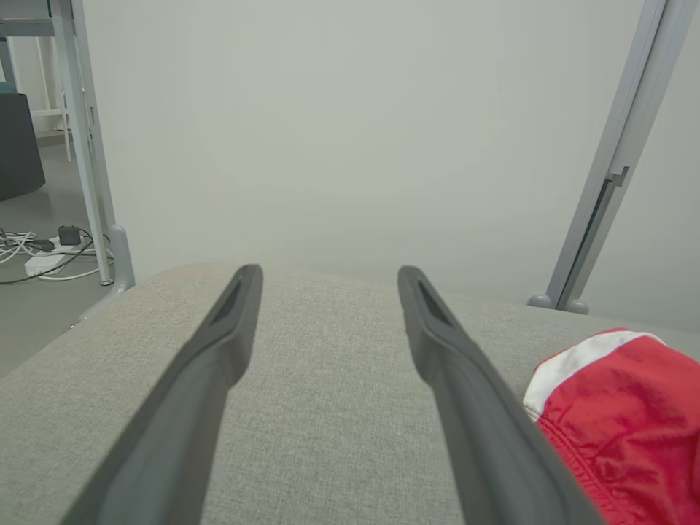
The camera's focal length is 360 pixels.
Estimate the camera's range to the spot at pixel (19, 138). In millimetres, please. -> 1534
Estimate the camera's range to the spot at pixel (644, 401). In millimetres, please. -> 216
Estimate the camera's range to the spot at pixel (150, 47). In millimetres, please. -> 649
Estimate the camera's range to the spot at pixel (475, 137). In millimetres, please. -> 616
Estimate the camera's range to the spot at pixel (348, 95). In millimetres, please. -> 625
